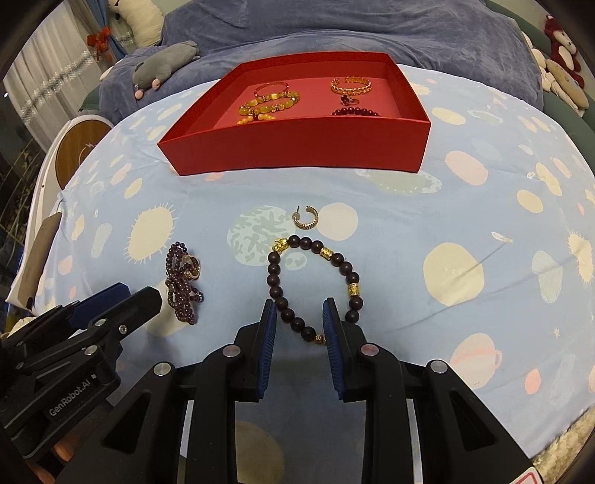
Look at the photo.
What's the distance between point [268, 262] and point [302, 91], in inches? Answer: 10
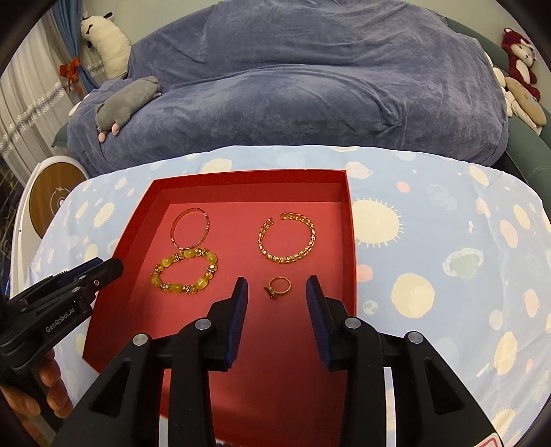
What's the distance between point [416, 233] and point [128, 143], in inches? Answer: 42
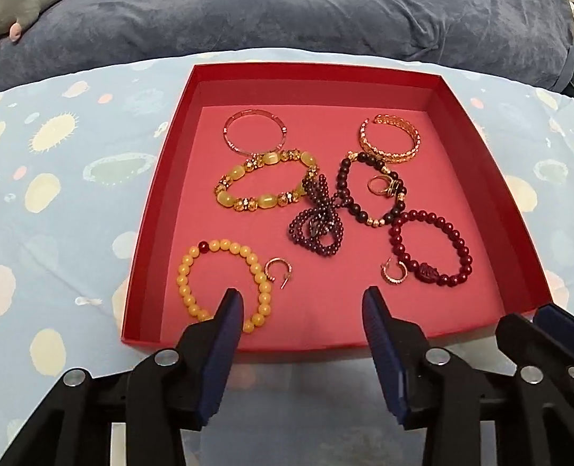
What's the distance between point [45, 40] and point [409, 465], in inches? Answer: 43
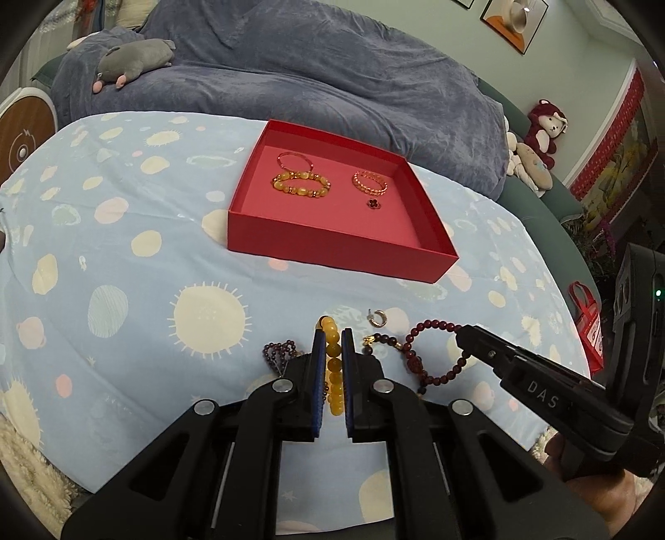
What's the distance between point [434, 425] and point [139, 304], in inches? Answer: 9
